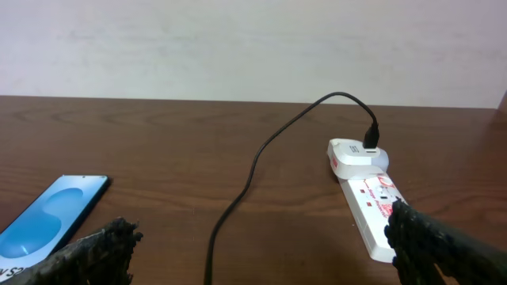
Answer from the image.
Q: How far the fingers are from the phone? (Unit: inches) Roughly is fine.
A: 12 in
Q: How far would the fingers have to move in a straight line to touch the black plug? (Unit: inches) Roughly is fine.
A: 12 in
